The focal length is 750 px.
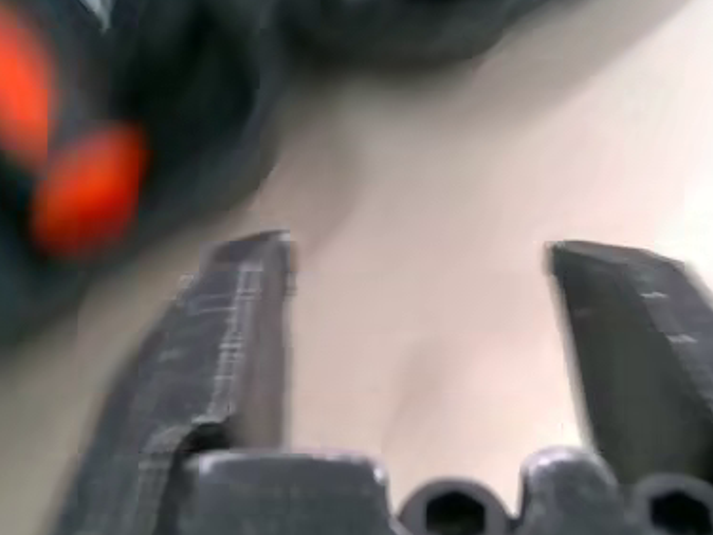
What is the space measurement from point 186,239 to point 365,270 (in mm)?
39

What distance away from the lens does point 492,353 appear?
0.506 feet

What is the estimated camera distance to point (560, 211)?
164 millimetres

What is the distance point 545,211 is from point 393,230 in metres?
0.03

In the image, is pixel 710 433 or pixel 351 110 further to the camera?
pixel 351 110

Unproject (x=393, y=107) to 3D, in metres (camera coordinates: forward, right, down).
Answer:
(0.173, 0.009, -0.037)

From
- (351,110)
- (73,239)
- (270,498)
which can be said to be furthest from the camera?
(351,110)

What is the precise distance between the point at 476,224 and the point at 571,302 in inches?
2.40

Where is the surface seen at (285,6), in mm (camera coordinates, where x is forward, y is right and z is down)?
(164, -15, -57)

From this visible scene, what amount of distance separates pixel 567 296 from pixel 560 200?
2.50 inches

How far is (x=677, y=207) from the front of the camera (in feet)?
0.54

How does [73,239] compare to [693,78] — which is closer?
[73,239]

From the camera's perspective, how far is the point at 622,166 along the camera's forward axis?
6.59 inches

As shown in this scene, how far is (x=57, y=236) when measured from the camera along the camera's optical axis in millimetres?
145

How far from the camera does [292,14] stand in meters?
0.17

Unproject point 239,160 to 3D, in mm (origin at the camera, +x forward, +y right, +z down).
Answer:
(154, -24, -22)

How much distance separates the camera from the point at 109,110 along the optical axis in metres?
0.15

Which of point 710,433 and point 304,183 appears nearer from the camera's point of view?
point 710,433

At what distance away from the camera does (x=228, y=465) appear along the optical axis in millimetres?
61

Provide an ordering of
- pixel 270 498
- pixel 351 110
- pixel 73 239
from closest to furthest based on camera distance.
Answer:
pixel 270 498
pixel 73 239
pixel 351 110

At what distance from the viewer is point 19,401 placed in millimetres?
152

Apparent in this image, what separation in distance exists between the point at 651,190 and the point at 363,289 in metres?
0.07

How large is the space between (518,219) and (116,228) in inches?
3.30
